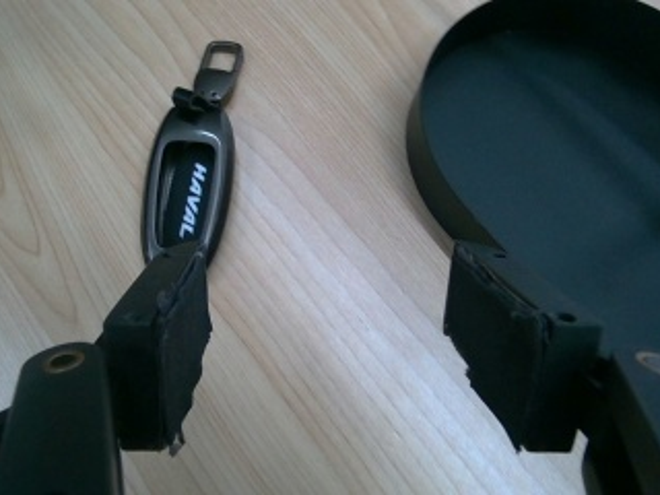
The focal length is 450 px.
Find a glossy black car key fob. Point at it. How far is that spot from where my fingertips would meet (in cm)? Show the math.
Where the fingertips would meet: pixel (325, 273), depth: about 11.2 cm
Glossy black car key fob: pixel (188, 180), depth: about 21.0 cm
Ahead = object depth - fingertip depth = 21.0 - 11.2 = 9.8 cm
Right of the fingertips: about -5.6 cm
Down from the fingertips: about -3.8 cm
Total distance = sqrt(ahead^2 + right^2 + down^2) = sqrt(9.8^2 + (-5.6)^2 + (-3.8)^2) = 11.9 cm
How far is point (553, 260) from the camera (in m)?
0.215
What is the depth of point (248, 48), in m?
0.252
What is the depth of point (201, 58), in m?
0.251
